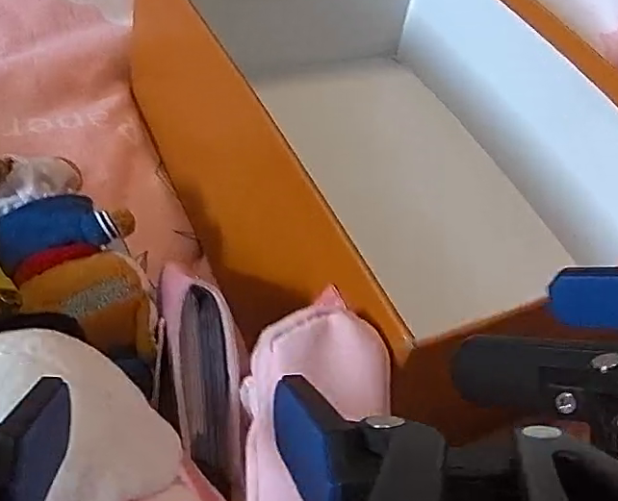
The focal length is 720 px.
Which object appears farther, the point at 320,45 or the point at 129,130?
the point at 320,45

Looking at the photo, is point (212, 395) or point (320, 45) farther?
point (320, 45)

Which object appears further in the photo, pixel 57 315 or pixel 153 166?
pixel 153 166

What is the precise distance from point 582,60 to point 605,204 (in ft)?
0.257

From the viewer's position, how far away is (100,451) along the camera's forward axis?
18.8 cm

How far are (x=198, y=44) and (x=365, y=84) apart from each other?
0.203 meters

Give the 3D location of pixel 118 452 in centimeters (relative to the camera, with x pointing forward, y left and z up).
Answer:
(19.1, 5.2, -5.7)

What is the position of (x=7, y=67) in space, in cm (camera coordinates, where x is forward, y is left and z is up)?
(37.8, 17.1, 10.6)

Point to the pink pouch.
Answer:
(314, 369)

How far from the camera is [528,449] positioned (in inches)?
3.69

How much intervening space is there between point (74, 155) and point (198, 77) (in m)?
0.094

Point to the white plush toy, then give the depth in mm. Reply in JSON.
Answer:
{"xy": [115, 430], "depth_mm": 197}

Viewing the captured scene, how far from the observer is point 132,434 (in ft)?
0.655

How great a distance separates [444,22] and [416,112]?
63 mm

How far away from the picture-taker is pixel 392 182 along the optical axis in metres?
0.419

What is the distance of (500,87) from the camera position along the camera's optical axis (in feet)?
1.402

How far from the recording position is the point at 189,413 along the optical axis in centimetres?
22.4

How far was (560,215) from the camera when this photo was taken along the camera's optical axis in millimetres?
410

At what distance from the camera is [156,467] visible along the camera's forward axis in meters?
0.196
